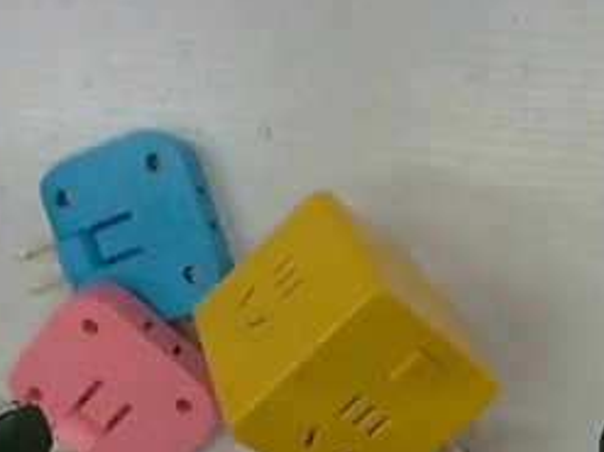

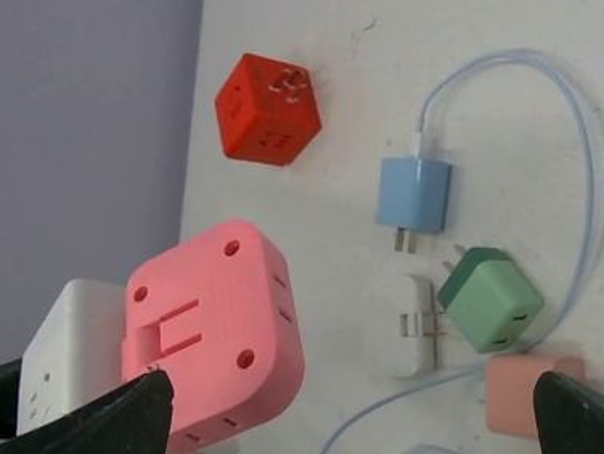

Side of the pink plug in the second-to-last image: left.
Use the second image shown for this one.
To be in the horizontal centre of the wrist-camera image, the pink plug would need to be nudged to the right.
